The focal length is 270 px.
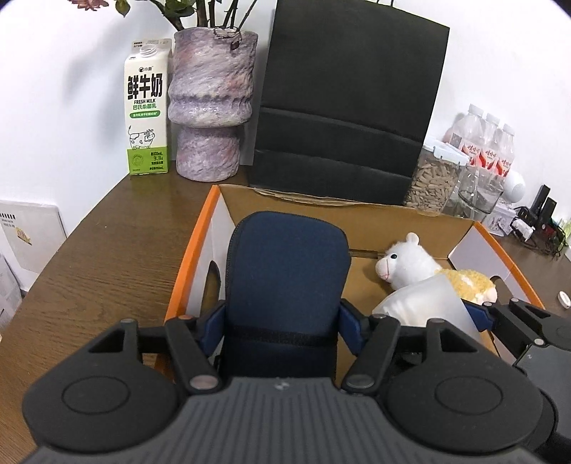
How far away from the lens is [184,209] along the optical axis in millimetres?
340

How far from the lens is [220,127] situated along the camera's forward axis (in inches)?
14.45

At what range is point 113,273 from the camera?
0.763ft

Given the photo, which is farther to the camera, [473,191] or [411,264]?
[473,191]

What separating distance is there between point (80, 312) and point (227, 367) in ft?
0.566

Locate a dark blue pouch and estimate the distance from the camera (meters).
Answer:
(287, 271), 0.137 meters

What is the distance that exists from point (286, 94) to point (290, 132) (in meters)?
0.057

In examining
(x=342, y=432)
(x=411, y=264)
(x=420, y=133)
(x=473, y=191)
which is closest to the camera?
(x=342, y=432)

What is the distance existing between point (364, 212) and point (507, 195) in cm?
49.8

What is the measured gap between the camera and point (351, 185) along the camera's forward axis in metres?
0.405

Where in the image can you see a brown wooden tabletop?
[106,257]

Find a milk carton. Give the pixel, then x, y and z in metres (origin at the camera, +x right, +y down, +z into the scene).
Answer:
(146, 110), at (-0.216, -0.202, 0.347)

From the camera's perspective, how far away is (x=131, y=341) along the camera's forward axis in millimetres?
77

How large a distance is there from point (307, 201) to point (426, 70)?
27.4 centimetres

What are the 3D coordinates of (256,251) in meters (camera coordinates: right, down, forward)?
(-0.014, 0.007, 0.139)

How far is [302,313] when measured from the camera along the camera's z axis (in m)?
0.132

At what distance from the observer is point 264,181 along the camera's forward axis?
1.317 ft

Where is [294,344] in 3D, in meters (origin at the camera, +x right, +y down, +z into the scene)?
(0.006, 0.053, 0.127)

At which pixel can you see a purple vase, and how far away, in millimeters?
[211,104], 325 millimeters

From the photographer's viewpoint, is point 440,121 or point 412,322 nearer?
point 412,322

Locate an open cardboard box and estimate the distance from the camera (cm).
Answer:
(200, 243), 18.3 cm

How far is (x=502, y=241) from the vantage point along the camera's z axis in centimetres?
41.7

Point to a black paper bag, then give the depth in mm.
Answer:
(342, 100), 334 mm
